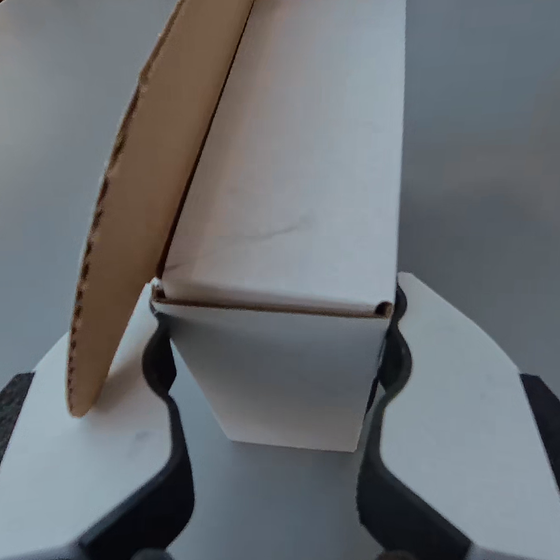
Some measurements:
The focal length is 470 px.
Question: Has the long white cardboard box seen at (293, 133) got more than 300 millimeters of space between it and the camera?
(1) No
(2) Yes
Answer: (1)

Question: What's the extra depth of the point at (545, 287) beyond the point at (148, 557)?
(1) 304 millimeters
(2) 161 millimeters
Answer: (2)

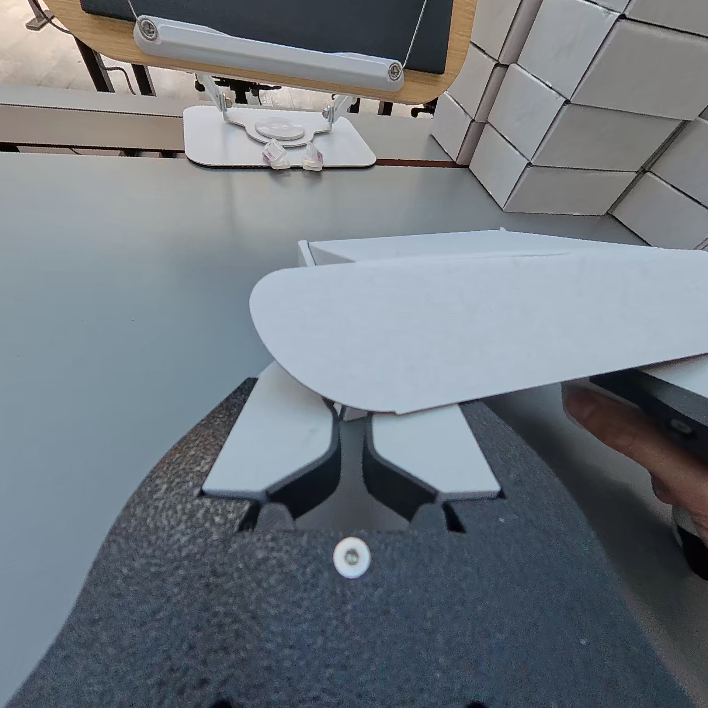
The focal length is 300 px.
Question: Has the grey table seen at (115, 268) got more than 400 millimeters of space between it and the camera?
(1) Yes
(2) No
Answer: (2)

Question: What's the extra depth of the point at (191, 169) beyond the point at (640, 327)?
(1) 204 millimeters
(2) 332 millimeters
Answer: (1)

